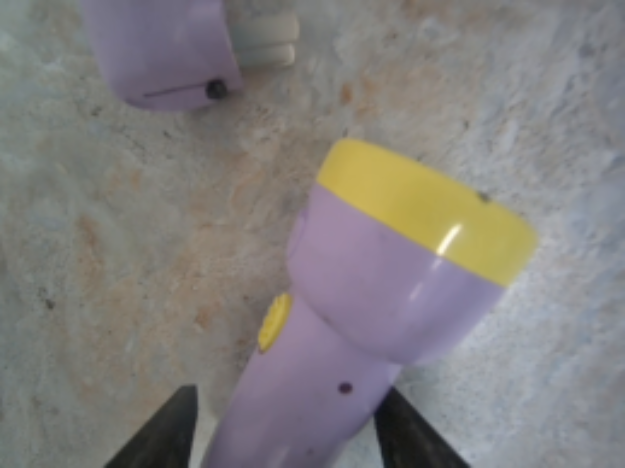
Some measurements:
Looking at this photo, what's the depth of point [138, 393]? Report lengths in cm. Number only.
11

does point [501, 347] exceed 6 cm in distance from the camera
yes

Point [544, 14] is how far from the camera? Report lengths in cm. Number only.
8

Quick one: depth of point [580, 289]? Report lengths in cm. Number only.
8

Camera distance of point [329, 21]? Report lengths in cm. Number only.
8

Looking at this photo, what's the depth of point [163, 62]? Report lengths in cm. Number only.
6

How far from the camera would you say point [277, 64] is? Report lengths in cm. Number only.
8

